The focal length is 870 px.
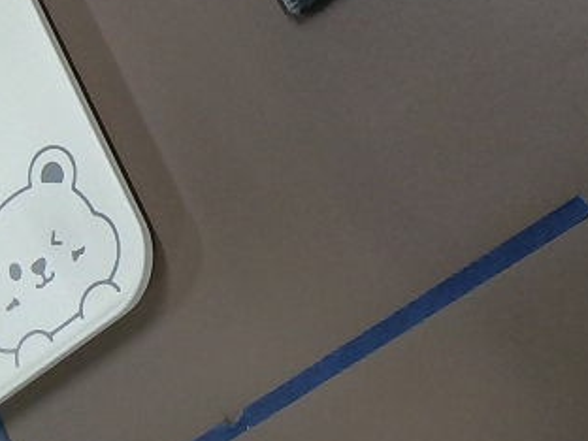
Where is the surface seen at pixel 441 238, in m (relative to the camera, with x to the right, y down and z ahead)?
(0.063, 0.008, 0.368)

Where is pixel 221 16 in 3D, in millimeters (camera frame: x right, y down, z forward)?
(-34, -99, 431)

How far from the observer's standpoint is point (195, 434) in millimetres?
423

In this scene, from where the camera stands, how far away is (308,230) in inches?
15.76

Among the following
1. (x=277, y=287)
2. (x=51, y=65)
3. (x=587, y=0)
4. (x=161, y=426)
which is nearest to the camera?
(x=587, y=0)

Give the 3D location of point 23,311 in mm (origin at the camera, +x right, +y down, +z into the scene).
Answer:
(-140, 48, 477)

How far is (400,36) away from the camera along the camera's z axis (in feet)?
1.26

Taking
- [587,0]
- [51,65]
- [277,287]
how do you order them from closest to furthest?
[587,0] → [277,287] → [51,65]

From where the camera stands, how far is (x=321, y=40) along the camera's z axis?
1.320ft

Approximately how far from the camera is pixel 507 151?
1.168 ft

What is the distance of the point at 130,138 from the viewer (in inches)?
17.81

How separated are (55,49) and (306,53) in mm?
141

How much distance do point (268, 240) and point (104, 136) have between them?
0.11 meters

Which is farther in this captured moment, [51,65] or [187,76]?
[51,65]

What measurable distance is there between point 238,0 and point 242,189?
0.09 metres

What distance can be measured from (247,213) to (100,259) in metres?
0.09

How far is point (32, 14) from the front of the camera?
478 mm

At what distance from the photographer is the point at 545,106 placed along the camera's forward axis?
1.147ft

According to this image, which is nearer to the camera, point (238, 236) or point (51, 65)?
point (238, 236)

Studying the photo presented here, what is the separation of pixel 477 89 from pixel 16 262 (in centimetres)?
26.4

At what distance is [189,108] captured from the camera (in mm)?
436

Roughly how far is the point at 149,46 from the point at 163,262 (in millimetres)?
109

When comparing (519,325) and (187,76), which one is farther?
(187,76)
